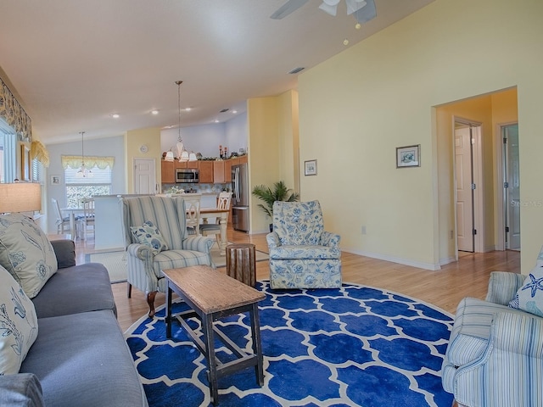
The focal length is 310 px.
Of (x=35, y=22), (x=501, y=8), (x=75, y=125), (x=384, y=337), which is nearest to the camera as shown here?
(x=384, y=337)

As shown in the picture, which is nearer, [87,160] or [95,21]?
[95,21]

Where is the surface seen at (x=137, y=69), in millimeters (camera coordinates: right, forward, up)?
(-1739, 4078, 1739)

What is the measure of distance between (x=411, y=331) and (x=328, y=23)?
3.61 meters

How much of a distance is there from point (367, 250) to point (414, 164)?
1.51 metres

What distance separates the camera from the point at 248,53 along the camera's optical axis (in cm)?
430

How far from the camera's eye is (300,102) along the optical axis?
20.2 ft

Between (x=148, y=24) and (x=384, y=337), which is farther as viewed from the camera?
(x=148, y=24)

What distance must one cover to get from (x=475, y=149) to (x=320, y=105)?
8.67 feet

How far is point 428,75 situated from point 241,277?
3.42 meters

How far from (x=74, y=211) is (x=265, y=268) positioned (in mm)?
4648

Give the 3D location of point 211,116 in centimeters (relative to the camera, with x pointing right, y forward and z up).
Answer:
(-163, 855, 237)

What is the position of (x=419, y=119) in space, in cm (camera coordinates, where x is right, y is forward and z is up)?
(196, 414, 110)

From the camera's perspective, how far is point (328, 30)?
13.7 ft

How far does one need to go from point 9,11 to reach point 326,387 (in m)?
3.52

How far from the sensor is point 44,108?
201 inches

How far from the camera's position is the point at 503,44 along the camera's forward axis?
3.26 m

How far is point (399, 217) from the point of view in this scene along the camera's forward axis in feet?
14.5

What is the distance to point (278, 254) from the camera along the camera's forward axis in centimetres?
330

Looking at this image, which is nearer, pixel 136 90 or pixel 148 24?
pixel 148 24

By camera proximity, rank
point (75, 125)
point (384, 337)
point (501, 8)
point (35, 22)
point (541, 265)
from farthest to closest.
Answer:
point (75, 125)
point (501, 8)
point (35, 22)
point (384, 337)
point (541, 265)

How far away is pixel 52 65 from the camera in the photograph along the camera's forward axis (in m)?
3.51

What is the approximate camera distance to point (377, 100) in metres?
4.67
